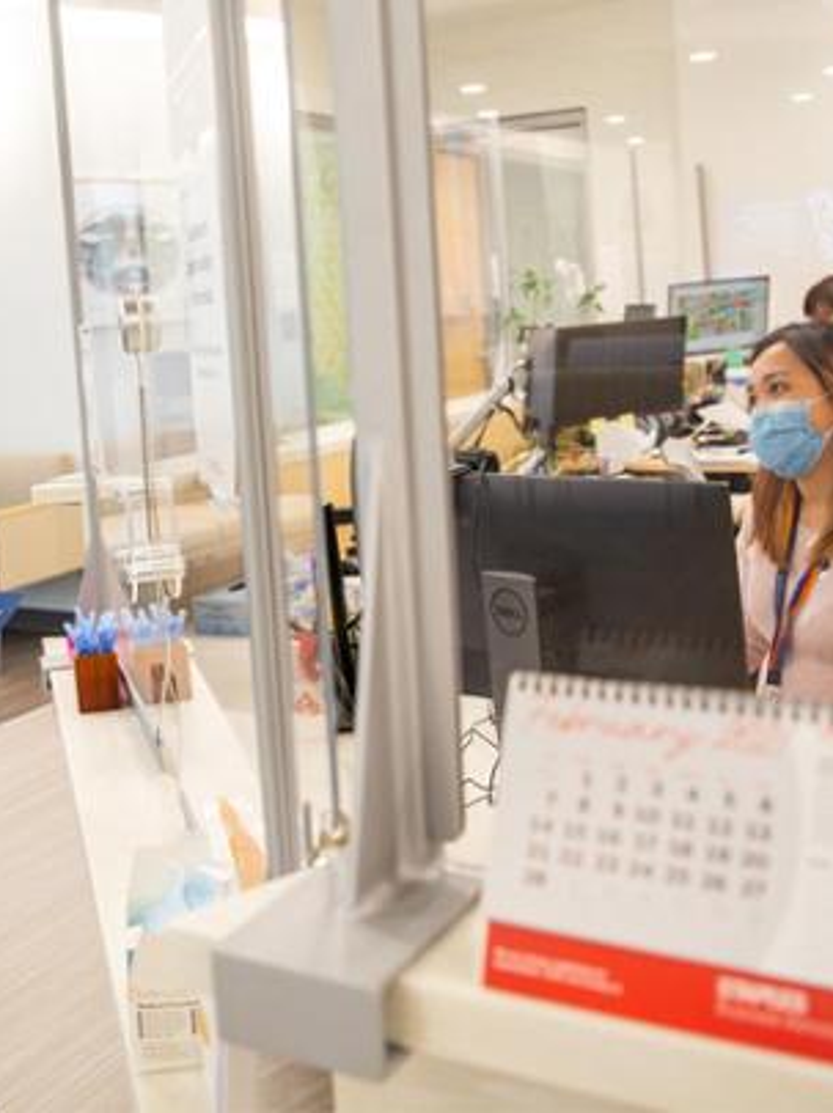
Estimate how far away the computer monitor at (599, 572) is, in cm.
151.6
